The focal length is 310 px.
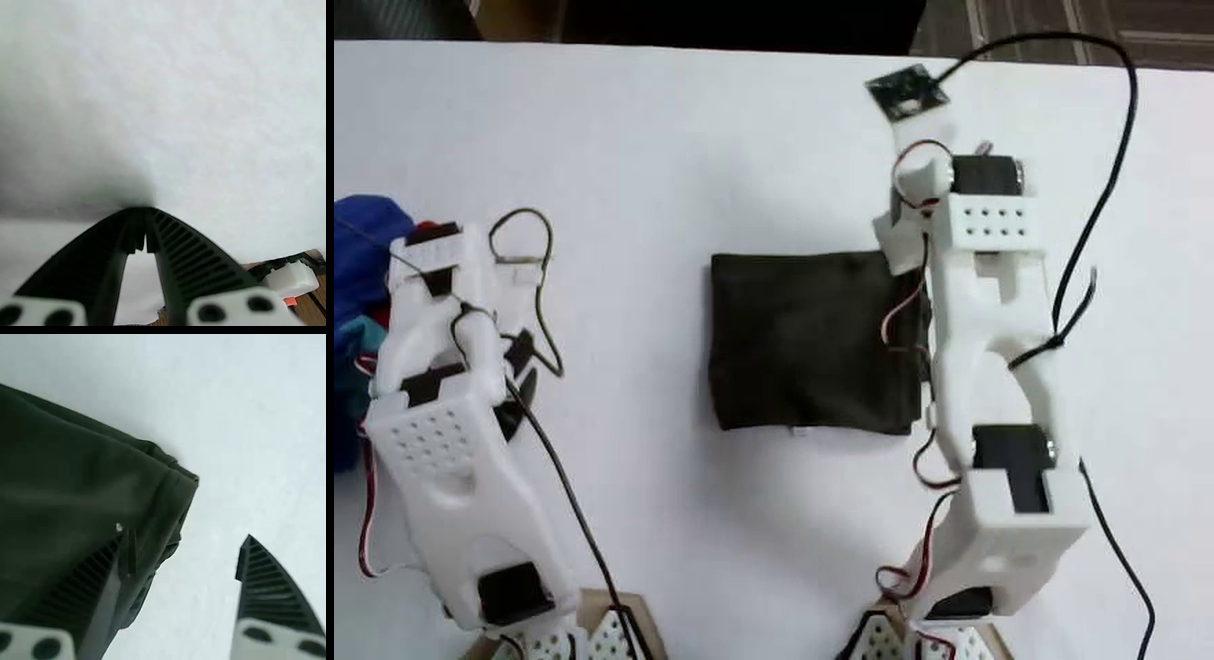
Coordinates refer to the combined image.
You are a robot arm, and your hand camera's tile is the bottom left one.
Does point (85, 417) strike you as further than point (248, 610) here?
Yes

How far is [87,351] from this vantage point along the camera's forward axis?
0.186 metres

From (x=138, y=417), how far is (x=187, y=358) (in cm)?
4.7

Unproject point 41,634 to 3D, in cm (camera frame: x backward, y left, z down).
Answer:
(-7.2, 2.9, 3.3)

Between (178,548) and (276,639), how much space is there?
0.466 ft

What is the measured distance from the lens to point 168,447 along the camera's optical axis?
0.204 m

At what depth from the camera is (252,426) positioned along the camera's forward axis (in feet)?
0.691

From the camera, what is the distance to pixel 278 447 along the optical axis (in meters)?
0.216

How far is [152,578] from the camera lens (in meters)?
0.214

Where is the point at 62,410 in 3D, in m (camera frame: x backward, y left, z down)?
(-0.186, 0.062, -0.053)

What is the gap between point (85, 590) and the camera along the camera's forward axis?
0.306 feet

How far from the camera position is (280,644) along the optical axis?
0.075 m

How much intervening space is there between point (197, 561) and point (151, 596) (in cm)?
4.2

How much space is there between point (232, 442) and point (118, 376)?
8.6 centimetres

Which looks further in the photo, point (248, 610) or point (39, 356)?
point (39, 356)

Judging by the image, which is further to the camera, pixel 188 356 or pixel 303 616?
pixel 188 356

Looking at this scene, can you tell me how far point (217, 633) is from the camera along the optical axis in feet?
0.766

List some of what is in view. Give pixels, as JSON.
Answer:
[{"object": "dark shirt", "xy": [31, 504]}]
